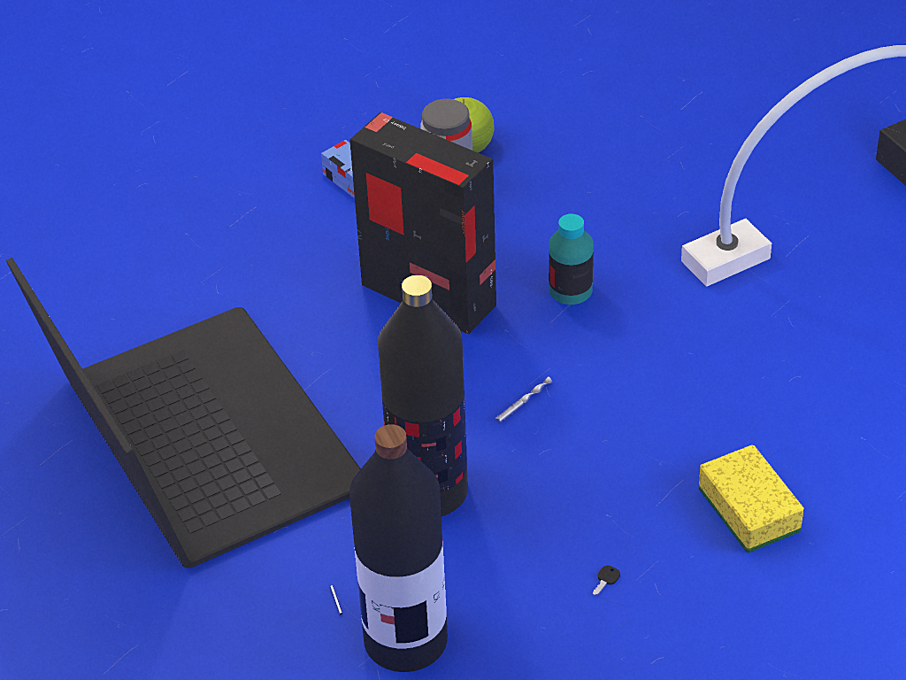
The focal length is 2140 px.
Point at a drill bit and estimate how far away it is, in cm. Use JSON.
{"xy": [522, 401], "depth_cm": 246.2}
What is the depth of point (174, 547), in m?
2.274
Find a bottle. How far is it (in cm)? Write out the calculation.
Pixel: (399, 555)
Endpoints: (355, 552), (442, 544)
Apparent size = sqrt((442 - 355)**2 + (552 - 544)**2) = 87 px
Real size ~ 8.6 cm
Distance = focal length * real size / apparent size = 2140 * 8.6 / 87 = 211.5 cm
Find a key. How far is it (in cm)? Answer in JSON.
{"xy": [606, 577], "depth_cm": 228.0}
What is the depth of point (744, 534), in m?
2.290
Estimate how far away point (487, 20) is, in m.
2.998
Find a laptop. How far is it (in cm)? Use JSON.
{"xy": [210, 431], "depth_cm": 243.6}
